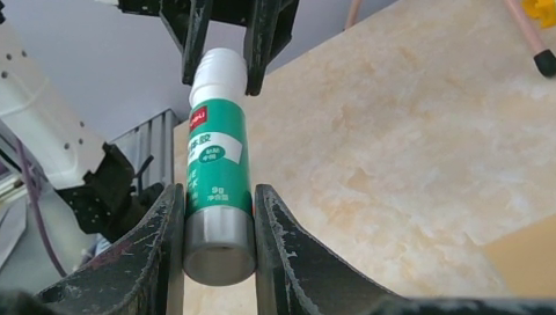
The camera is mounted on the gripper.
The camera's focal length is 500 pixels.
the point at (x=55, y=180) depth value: 21.5in
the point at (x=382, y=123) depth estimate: 24.2in
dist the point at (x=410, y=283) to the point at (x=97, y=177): 13.7in
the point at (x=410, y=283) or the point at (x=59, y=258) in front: The point at (x=410, y=283)
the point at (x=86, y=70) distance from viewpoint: 32.8in
